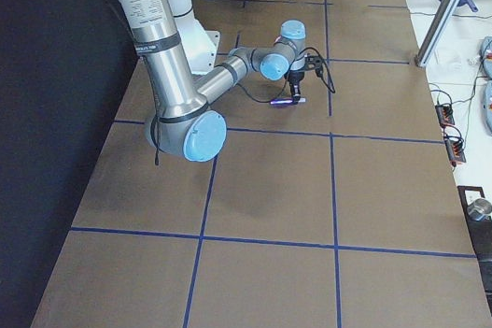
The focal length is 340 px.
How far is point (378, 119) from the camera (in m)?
1.284
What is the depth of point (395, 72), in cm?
142.4
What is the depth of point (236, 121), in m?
1.272
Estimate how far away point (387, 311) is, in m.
0.909
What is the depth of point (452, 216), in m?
1.062
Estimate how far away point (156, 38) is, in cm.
66.1
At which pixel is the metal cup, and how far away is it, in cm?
(480, 208), 109.1 cm
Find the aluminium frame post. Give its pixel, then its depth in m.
(447, 13), 1.224 m
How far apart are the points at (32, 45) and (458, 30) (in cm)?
182.8
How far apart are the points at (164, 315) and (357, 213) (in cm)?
61.7
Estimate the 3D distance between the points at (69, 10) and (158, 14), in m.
0.618
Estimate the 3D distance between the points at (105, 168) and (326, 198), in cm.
73.5
